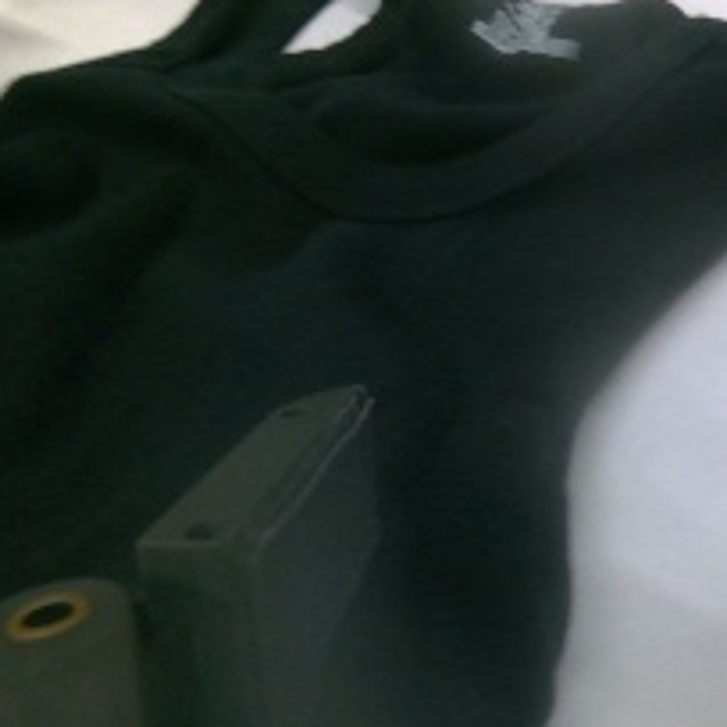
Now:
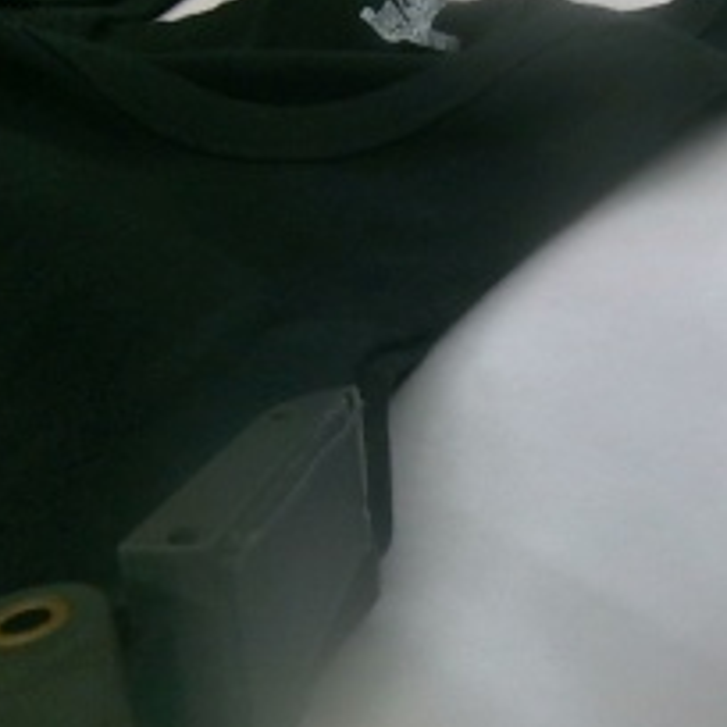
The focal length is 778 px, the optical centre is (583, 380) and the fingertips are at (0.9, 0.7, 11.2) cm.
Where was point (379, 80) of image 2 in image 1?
[507, 126]
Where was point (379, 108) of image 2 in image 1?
[508, 156]
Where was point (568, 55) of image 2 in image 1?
[692, 83]
